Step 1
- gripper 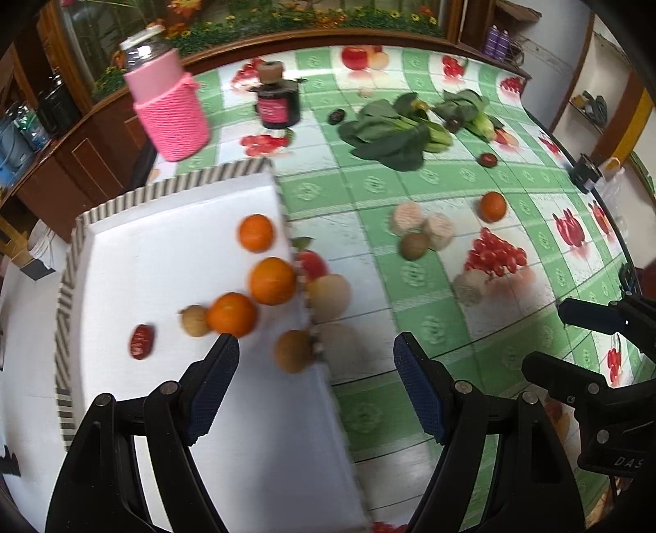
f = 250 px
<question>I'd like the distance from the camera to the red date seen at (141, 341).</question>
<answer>Approx. 0.152 m.</answer>
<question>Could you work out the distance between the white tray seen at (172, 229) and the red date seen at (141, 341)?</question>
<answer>Approx. 0.111 m.</answer>
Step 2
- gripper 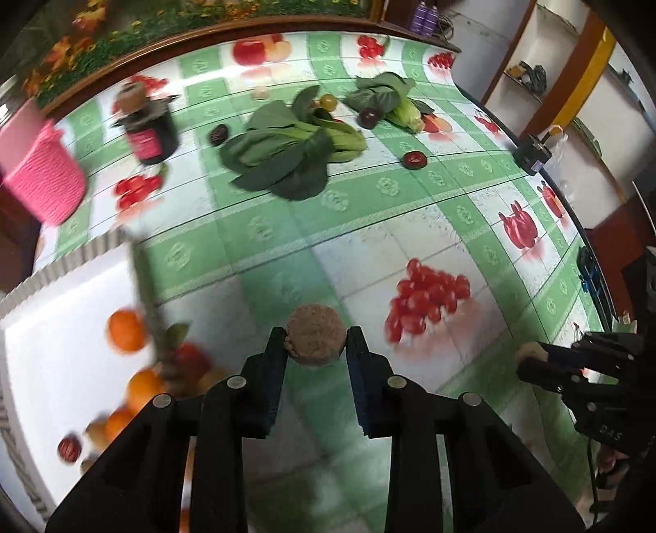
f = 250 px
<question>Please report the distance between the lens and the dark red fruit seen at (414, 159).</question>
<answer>Approx. 0.230 m.</answer>
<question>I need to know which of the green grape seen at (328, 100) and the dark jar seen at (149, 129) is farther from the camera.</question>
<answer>The green grape.</answer>
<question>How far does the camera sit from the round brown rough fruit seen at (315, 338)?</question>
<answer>Approx. 0.109 m.</answer>
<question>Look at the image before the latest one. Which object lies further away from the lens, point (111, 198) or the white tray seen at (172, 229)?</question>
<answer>Point (111, 198).</answer>
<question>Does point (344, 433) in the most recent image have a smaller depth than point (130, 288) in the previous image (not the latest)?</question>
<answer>Yes.</answer>
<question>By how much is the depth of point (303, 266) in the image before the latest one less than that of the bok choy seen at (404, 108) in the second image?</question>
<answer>0.049 m.</answer>
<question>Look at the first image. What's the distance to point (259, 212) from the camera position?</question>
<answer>Approx. 0.223 m.</answer>
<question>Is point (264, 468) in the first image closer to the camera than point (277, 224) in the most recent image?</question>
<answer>Yes.</answer>
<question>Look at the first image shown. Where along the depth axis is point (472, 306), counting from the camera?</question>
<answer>Approx. 0.180 m.</answer>
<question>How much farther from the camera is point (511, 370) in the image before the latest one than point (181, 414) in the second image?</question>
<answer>0.090 m.</answer>
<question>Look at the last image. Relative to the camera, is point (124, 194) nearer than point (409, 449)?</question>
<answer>No.</answer>
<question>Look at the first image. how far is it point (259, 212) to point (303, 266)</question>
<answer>Approx. 0.068 m.</answer>
